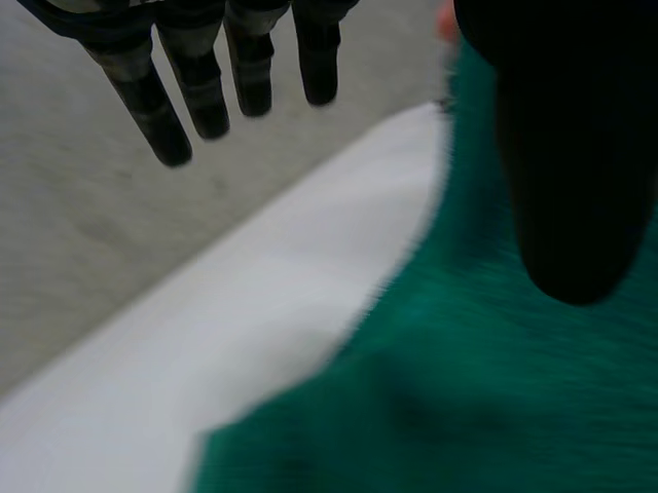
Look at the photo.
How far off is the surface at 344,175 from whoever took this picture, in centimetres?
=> Roughly 60.6 cm from the viewpoint.
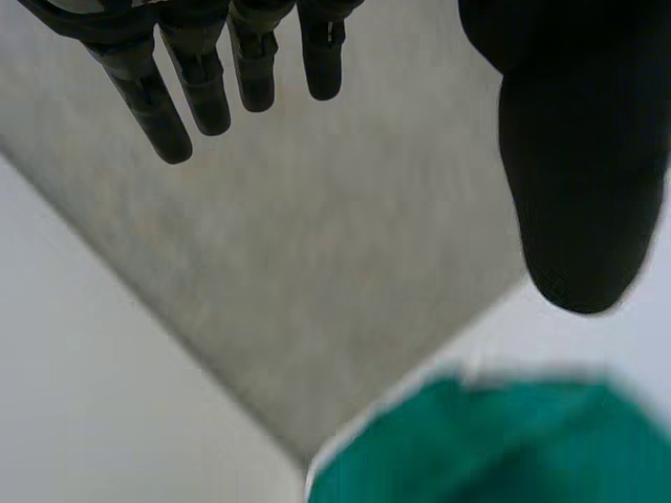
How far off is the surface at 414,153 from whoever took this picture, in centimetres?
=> Roughly 55.3 cm from the viewpoint.
